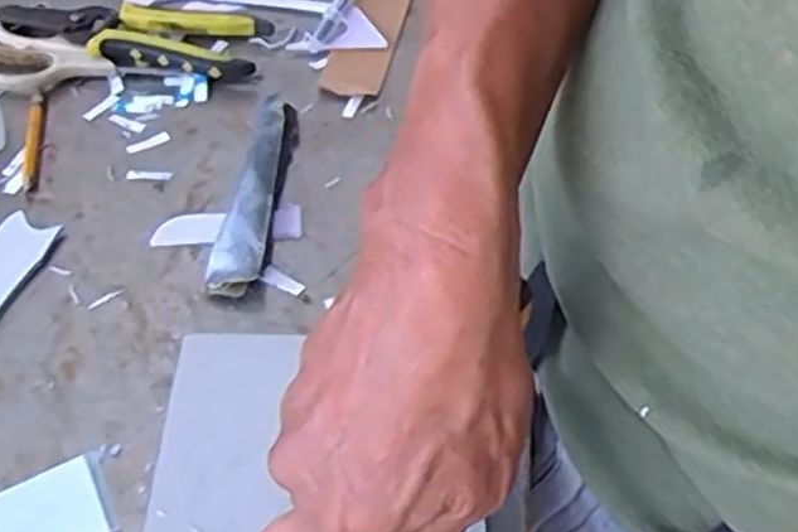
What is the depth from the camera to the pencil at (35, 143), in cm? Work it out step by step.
Edges: (39, 93), (27, 193)
Physical size parallel to the image plane ≈ 5.7 cm
Size in the image = √((39 − 27)² + (193 − 93)²) = 101 px
Focal length ≈ 930 px
Depth = focal length × physical size ÷ size in the image = 930 × 5.7 ÷ 101 = 52.5 cm
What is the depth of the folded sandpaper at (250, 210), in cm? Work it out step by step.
Edges: (280, 98), (223, 297)
Physical size parallel to the image plane ≈ 11.2 cm
Size in the image = √((280 − 223)² + (297 − 98)²) = 207 px
Depth = focal length × physical size ÷ size in the image = 930 × 11.2 ÷ 207 = 50.3 cm
